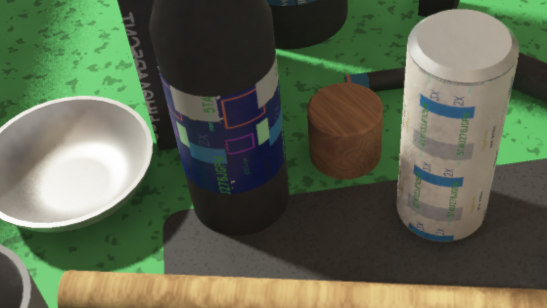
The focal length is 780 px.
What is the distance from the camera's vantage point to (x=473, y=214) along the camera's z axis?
0.433 metres

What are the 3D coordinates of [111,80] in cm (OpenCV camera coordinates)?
(-11.6, -5.3, 56.8)

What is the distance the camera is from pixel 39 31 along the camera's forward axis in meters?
0.611

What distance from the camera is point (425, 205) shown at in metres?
0.428

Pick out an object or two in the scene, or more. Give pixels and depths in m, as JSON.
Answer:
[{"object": "bowl", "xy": [64, 163], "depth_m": 0.512}, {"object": "can", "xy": [453, 120], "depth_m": 0.373}, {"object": "cylinder", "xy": [344, 130], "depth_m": 0.460}]

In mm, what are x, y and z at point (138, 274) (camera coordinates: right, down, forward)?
(-73, 65, 427)

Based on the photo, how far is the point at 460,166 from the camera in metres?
0.397

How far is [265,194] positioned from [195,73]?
10.2 cm

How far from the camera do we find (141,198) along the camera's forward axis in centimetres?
49.2

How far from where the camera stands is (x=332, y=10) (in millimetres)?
565

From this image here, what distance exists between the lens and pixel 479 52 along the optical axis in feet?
1.183

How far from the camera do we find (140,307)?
1.366 feet
